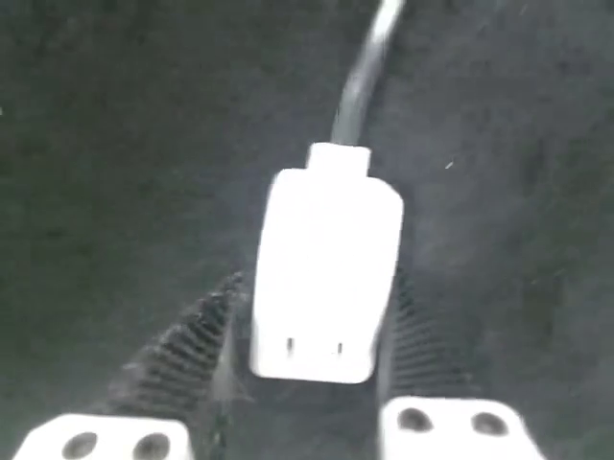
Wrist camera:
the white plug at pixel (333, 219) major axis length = 5.7 centimetres
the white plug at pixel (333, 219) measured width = 3.2 centimetres
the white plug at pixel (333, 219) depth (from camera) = 9.8 centimetres
